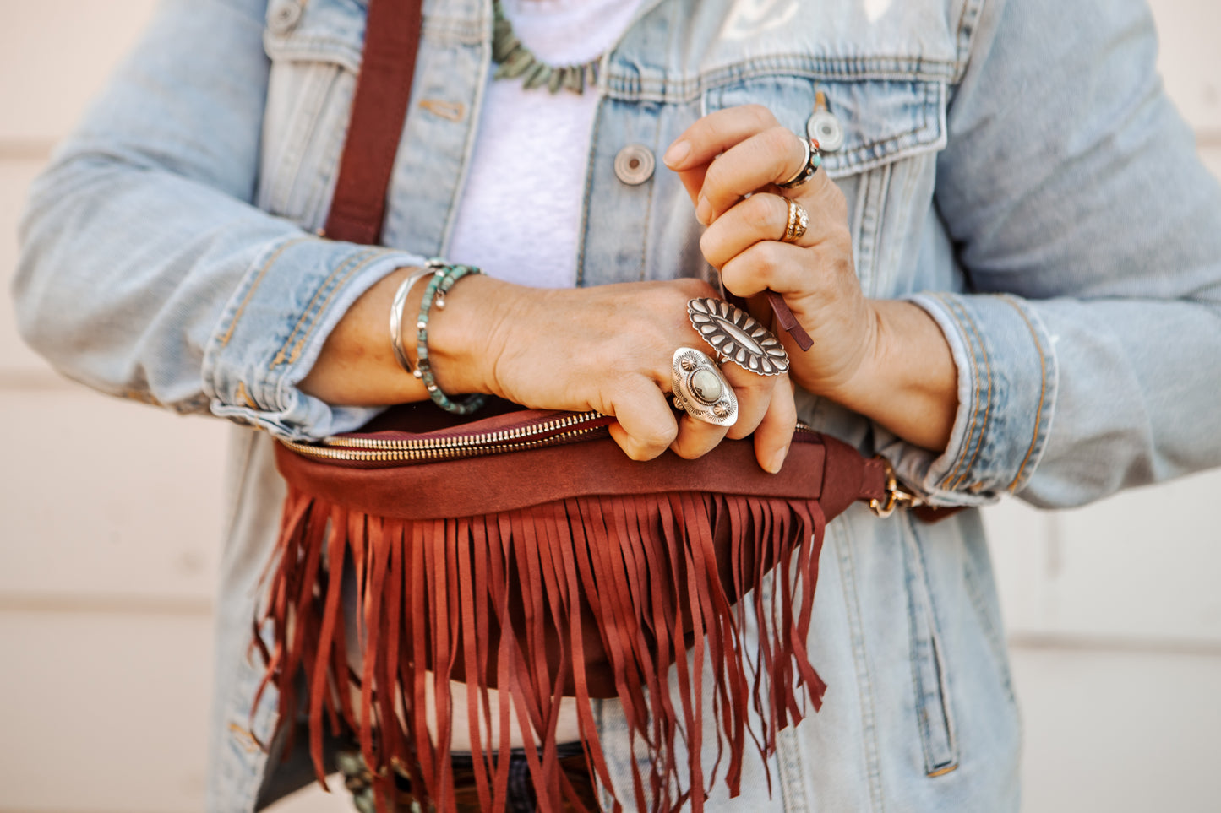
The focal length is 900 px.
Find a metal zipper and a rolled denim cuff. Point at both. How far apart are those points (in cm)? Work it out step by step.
Metal zipper: at (457, 441), depth ≈ 41.5 cm
Rolled denim cuff: at (291, 334), depth ≈ 46.2 cm
Gap across the image ≈ 10.7 cm
Depth gap = 46.2 - 41.5 = 4.7 cm
Straight-line distance = √(gap across the image² + depth gap²) = √(10.7² + 4.7²) = 11.7 cm
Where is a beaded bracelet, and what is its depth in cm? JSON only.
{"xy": [422, 336], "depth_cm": 44.0}
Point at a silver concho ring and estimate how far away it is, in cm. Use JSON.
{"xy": [738, 336], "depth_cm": 38.4}
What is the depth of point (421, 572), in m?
0.431
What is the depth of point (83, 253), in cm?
50.2
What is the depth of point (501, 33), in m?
0.529
